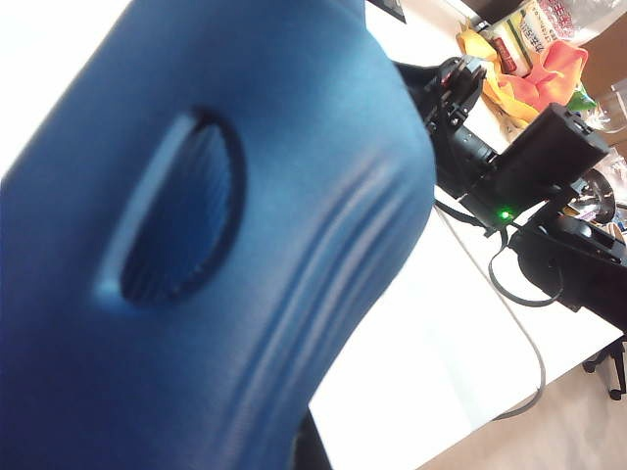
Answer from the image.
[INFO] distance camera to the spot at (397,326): 43.8 cm
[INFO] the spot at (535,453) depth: 212.3 cm
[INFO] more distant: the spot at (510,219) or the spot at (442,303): the spot at (442,303)
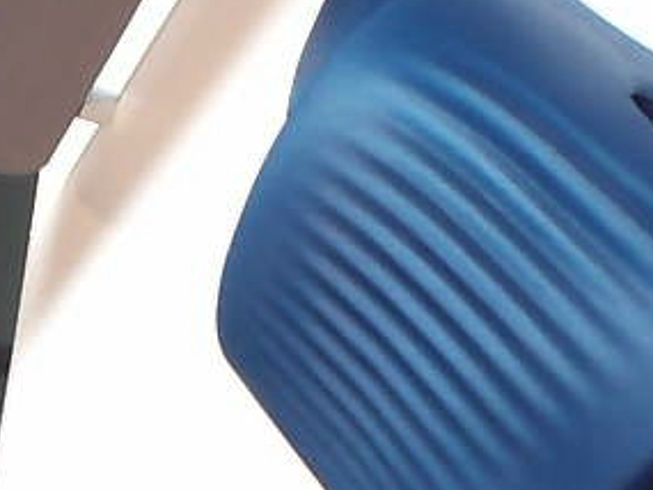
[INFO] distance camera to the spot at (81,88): 66.8 cm
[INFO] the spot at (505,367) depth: 15.4 cm
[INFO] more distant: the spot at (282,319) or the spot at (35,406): the spot at (35,406)
